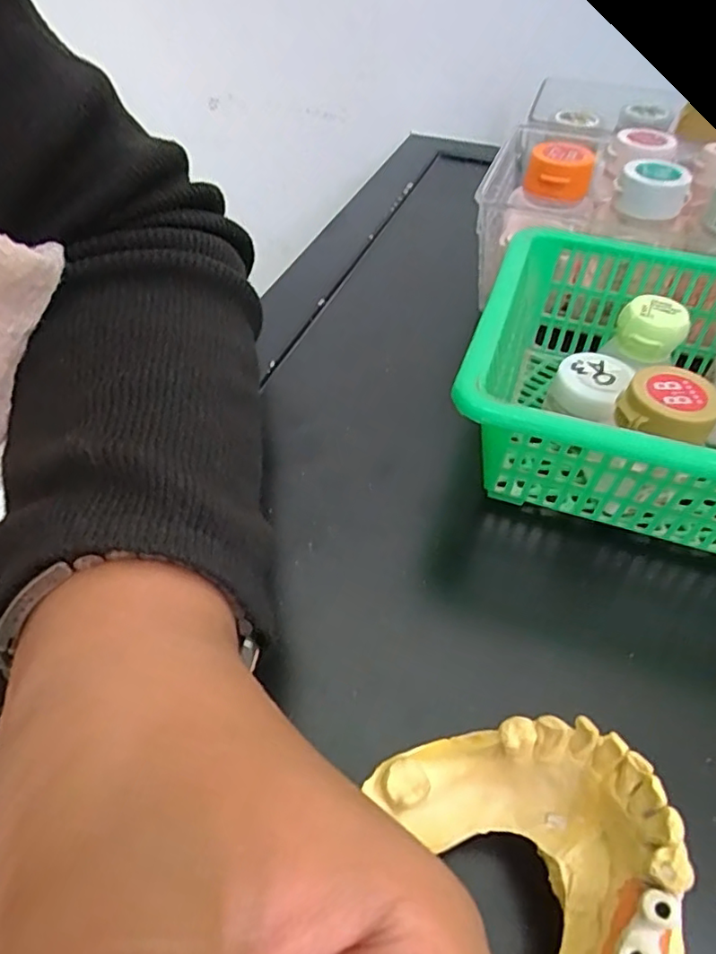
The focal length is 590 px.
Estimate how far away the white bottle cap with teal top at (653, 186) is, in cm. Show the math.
Endpoints: (615, 191), (689, 191)
True size ≈ 3.3 cm
Size in the image = 689 - 615 = 74 px
Depth = focal length * true size / size in the image = 590 * 3.3 / 74 = 26.3 cm
